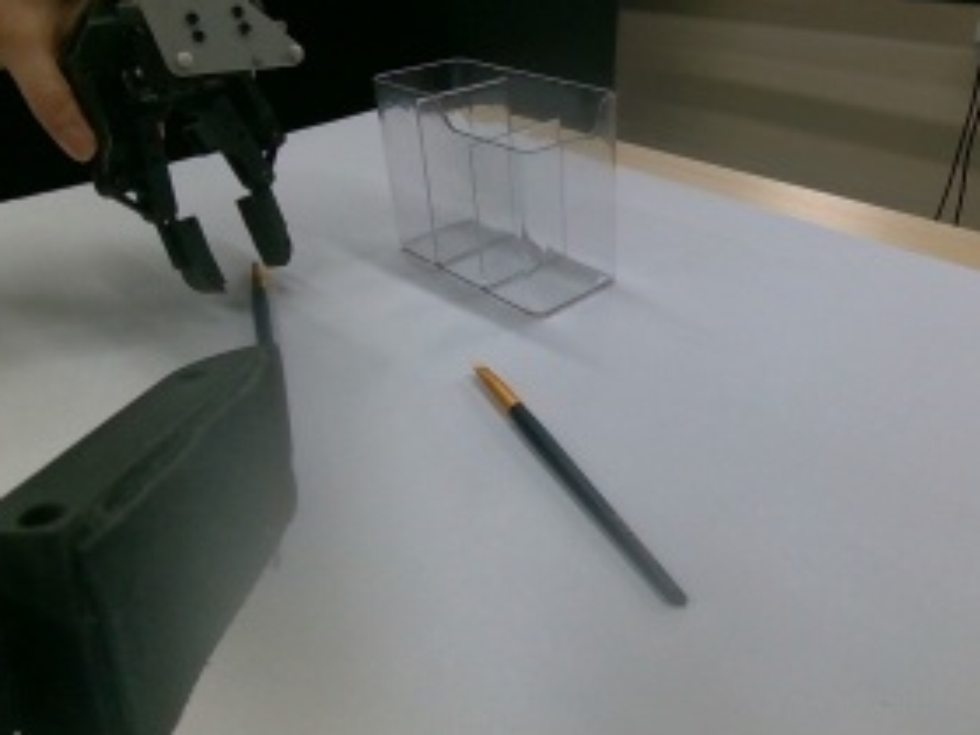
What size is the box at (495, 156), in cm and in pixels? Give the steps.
Physical size ≈ 12.8 cm
Opposite edges: (495, 64), (495, 295)
Apparent size = 295 - 64 = 231 px
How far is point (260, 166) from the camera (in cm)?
38.9
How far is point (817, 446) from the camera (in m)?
0.288
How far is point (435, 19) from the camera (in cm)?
117.8
